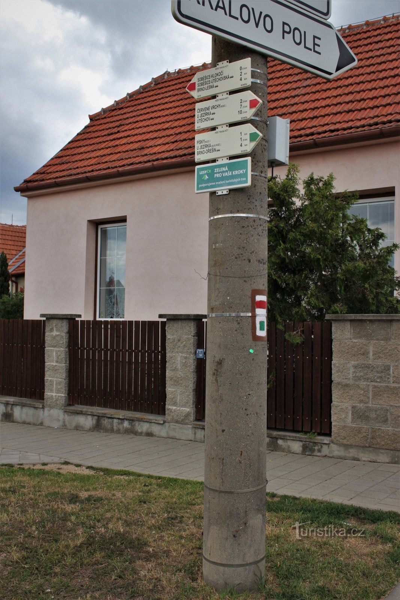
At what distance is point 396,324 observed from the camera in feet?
22.0

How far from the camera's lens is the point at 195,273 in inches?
443

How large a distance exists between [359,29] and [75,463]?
10827 mm

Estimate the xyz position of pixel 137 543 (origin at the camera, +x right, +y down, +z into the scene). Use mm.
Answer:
(-459, 1776, 4152)

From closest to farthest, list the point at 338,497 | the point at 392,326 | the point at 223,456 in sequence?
1. the point at 223,456
2. the point at 338,497
3. the point at 392,326

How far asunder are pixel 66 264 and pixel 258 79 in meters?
10.3

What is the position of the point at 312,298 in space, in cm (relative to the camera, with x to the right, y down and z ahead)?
(149, -2, 757)

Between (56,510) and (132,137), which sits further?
(132,137)

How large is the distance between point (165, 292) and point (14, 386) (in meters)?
3.43

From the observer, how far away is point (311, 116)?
10477mm

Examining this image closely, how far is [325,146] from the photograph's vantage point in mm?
9633

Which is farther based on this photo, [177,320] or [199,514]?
[177,320]

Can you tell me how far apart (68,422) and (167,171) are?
5.34m

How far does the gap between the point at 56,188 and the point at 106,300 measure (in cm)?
294

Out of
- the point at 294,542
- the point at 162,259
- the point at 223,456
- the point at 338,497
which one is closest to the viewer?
the point at 223,456

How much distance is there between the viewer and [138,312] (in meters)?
12.0

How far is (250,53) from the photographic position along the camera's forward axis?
3504 mm

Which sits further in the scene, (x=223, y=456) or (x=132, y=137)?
(x=132, y=137)

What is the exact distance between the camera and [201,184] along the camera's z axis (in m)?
3.59

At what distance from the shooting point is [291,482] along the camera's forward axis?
5.92 metres

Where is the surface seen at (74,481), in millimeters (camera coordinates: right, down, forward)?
(-1295, 1874, 5895)

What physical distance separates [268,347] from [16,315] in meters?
13.4

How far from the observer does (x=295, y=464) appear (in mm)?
6738
